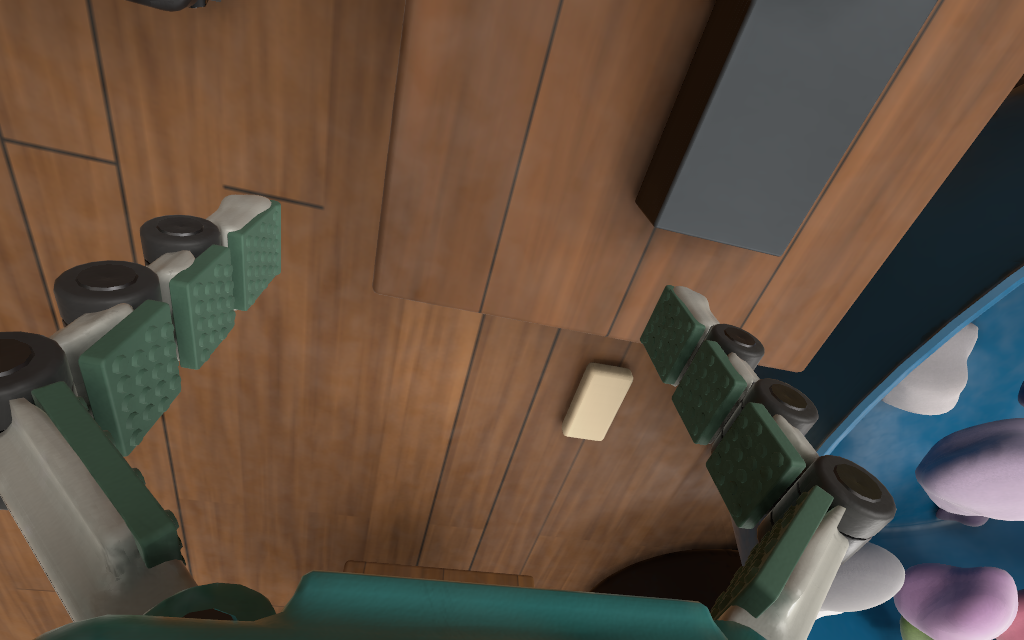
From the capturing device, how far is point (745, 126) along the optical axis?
1.137 feet

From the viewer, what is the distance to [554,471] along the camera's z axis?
1091 millimetres

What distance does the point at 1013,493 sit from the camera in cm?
56.8

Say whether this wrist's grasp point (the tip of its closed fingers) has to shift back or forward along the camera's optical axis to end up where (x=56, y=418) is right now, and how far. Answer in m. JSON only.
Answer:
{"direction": "back", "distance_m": 0.086}

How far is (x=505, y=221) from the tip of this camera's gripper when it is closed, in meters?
0.30

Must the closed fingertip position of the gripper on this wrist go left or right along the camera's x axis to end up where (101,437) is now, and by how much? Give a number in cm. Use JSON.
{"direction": "left", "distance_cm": 4.3}

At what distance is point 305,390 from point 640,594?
38.08 inches

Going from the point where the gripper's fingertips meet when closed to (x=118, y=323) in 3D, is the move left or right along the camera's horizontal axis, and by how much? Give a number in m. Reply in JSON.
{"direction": "left", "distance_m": 0.055}

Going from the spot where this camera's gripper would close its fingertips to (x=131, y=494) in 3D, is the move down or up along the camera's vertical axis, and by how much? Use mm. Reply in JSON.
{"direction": "down", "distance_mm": 34}

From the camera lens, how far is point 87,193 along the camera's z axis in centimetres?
69.7

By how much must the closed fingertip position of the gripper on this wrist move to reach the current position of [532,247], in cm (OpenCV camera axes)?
(2.9, -5.5, 30.6)

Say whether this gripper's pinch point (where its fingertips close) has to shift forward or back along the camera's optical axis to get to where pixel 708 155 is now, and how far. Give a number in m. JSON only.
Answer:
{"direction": "forward", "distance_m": 0.208}

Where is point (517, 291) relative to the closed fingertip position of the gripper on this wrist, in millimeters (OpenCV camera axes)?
(15, -15, 332)

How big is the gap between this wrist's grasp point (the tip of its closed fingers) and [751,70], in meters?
0.29

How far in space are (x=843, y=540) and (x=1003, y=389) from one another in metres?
1.33

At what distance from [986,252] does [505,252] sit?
486 millimetres

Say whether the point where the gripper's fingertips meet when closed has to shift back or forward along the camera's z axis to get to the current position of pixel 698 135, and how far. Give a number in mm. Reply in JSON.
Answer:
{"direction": "forward", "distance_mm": 200}

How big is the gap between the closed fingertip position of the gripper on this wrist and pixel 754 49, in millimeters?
294

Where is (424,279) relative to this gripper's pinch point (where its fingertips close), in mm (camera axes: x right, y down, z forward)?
(-75, -26, 319)

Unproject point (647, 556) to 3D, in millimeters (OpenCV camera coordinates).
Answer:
(368, 643, 1306)
